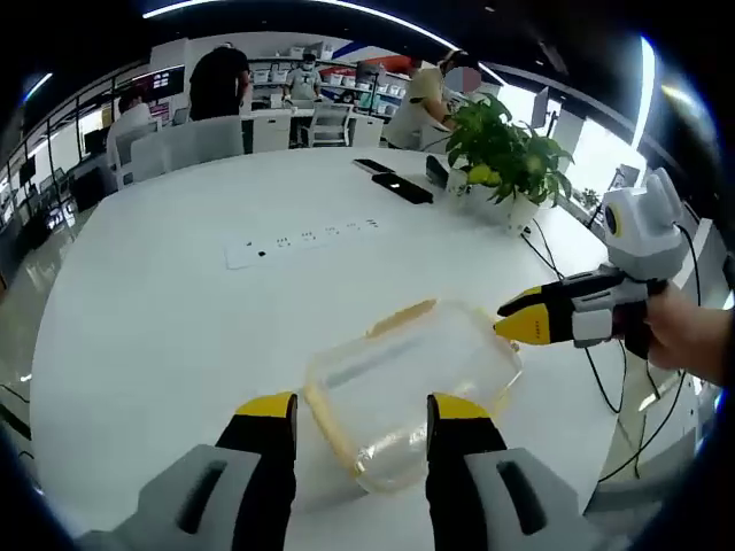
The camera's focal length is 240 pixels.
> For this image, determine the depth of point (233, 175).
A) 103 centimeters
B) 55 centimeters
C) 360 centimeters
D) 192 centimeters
B
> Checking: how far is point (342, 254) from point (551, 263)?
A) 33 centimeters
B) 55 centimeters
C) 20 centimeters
B
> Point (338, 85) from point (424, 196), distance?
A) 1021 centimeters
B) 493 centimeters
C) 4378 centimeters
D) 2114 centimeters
B
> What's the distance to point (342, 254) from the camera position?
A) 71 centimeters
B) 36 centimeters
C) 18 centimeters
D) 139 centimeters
B
